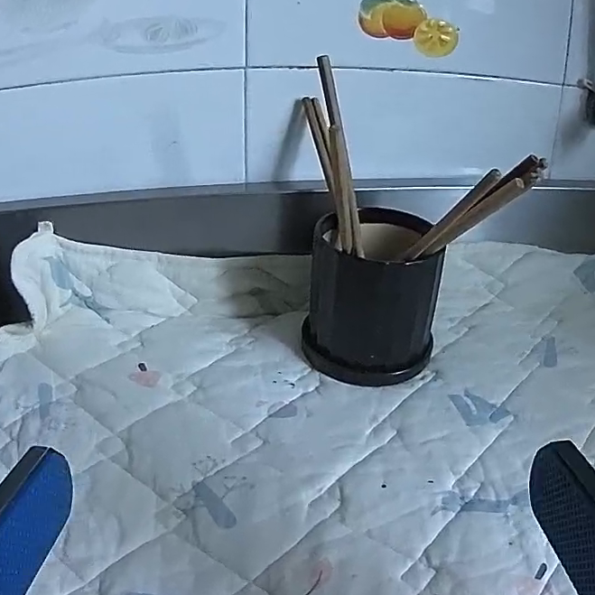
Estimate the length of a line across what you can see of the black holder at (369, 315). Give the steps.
Physical size ≈ 9.9 cm
Edges: (310, 294), (435, 310)
Apparent size = √((435 − 310)² + (310 − 294)²) = 126 px
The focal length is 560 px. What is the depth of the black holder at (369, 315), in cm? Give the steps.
Distance from the camera = focal length × physical size ÷ apparent size = 560 × 9.9 ÷ 126 = 44.0 cm
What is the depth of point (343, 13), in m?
0.45
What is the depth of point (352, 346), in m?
0.43
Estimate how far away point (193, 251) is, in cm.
50.3
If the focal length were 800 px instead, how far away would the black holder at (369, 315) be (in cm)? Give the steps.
Distance from the camera = focal length × physical size ÷ apparent size = 800 × 9.9 ÷ 126 = 62.9 cm
